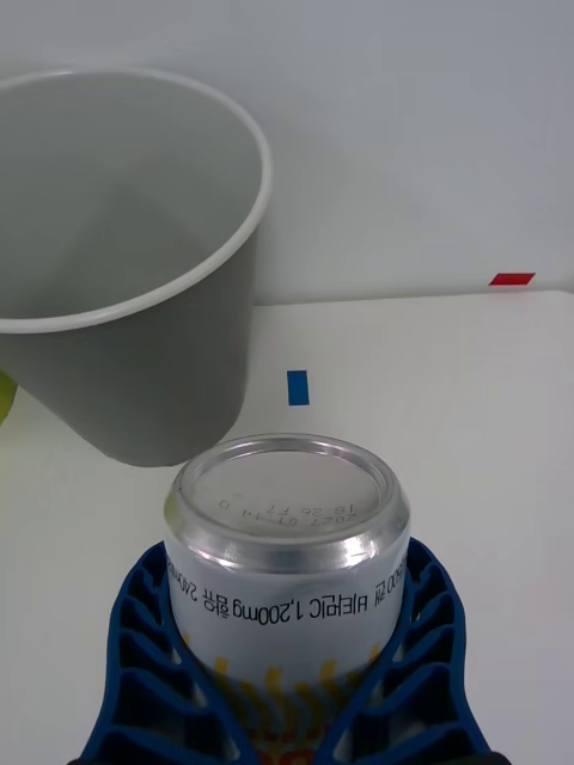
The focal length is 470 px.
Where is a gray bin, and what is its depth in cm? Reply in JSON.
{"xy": [118, 275], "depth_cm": 42.0}
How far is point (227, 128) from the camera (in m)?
0.285
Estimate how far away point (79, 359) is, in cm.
22.2
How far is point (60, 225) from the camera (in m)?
0.353
